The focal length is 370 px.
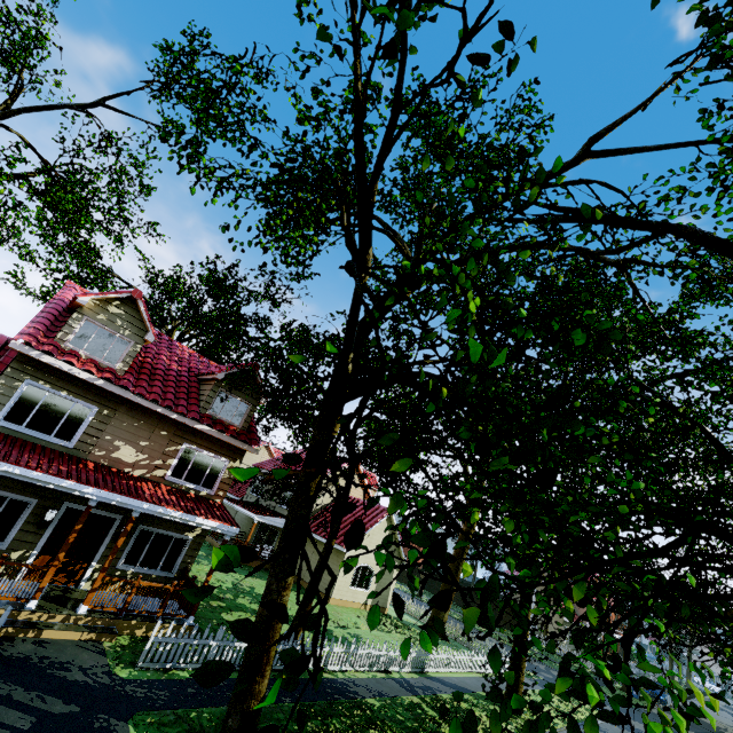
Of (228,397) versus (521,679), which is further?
(521,679)

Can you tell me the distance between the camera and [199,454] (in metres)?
14.2

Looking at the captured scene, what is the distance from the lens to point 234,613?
15.5m

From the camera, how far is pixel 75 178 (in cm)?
2672

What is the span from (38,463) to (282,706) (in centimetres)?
944

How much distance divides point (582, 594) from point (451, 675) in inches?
815

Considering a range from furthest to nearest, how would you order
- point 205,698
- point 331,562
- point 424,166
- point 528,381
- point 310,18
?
point 331,562 > point 205,698 > point 310,18 > point 528,381 > point 424,166

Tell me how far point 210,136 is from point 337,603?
25.2 metres

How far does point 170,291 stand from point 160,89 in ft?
57.0

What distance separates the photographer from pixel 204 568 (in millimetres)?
20328

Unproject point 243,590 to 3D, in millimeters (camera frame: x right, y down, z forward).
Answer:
(-6404, 11646, 19062)

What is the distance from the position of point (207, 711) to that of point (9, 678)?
420cm

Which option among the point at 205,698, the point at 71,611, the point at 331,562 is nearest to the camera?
the point at 205,698

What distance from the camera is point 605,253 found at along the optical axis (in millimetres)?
7195

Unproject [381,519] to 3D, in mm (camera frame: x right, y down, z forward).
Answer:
(1096, 10834, 25969)

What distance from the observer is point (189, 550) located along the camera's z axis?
13727 millimetres

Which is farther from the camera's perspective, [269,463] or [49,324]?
[269,463]

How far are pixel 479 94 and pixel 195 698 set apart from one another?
43.7ft

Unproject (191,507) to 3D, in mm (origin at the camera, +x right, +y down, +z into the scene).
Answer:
(-5950, 4818, 12484)

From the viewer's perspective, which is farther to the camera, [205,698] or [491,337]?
[491,337]

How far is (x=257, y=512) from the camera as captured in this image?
26047mm

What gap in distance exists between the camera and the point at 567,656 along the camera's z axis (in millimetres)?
3072

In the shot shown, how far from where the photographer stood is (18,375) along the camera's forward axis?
1071 centimetres
